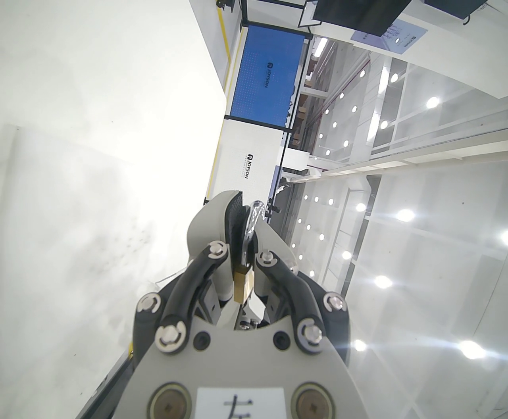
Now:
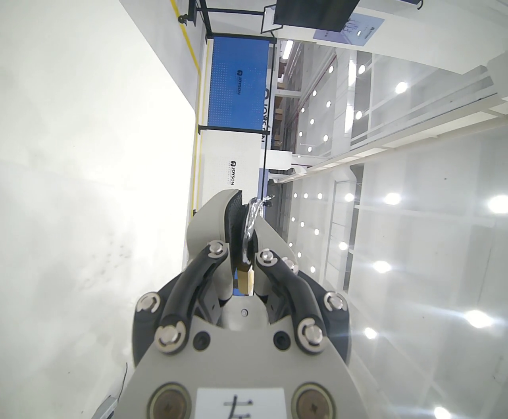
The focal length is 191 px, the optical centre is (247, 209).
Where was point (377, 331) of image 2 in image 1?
[367, 344]
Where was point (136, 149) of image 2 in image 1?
[170, 132]
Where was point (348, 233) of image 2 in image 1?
[353, 243]
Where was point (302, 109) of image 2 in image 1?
[326, 111]
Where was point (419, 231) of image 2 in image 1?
[427, 253]
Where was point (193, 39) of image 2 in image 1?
[228, 25]
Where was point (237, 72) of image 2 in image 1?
[267, 64]
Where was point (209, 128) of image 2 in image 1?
[231, 118]
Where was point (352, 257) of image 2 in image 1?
[354, 267]
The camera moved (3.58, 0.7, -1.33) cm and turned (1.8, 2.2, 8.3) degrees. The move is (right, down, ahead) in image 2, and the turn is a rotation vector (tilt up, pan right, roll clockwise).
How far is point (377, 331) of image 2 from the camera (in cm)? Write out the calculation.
Match in image 1: (367, 344)
Lens distortion: too large to triangulate
Depth by eye ≈ 538.1 cm
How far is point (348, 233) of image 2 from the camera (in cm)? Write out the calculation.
Match in image 1: (353, 243)
Lens distortion: small
Without the rotation = (353, 243) rotated by (-1.8, -2.2, -8.3) degrees = (348, 234)
Shift in y = 234 − 233 = 1 px, too small to triangulate
Depth by eye ≈ 657.1 cm
